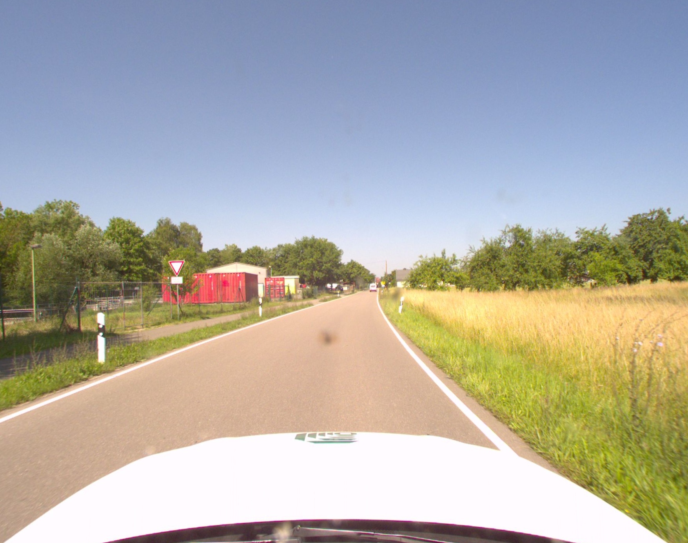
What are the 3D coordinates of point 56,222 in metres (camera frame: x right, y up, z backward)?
(-43.13, 7.26, -54.73)

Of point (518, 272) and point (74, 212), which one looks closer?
point (518, 272)

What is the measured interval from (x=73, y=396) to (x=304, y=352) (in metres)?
4.67

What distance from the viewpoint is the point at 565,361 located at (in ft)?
22.1

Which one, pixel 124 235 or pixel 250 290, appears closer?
pixel 250 290

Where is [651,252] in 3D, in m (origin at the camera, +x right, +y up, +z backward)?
(33.85, 1.96, -44.41)

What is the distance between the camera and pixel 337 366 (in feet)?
23.7

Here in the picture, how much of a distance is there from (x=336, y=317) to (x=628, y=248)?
39.3m

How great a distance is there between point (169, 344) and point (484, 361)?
26.0ft

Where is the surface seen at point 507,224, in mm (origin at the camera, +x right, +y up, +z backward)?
(17271, 4823, -41951)

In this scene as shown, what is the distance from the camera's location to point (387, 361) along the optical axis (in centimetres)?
778

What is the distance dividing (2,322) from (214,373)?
7.19m

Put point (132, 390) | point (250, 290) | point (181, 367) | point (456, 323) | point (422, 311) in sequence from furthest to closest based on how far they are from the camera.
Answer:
point (250, 290)
point (422, 311)
point (456, 323)
point (181, 367)
point (132, 390)

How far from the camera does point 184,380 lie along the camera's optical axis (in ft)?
20.2

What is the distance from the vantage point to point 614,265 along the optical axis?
40324mm

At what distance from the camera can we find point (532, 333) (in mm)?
7680

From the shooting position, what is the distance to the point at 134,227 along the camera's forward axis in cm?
6873

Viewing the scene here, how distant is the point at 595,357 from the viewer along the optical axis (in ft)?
22.8

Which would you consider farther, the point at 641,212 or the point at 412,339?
the point at 641,212

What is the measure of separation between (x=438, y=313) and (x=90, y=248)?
207ft

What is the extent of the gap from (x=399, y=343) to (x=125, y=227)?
7018 cm

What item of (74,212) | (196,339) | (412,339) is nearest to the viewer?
(412,339)

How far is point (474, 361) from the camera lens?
21.4 ft
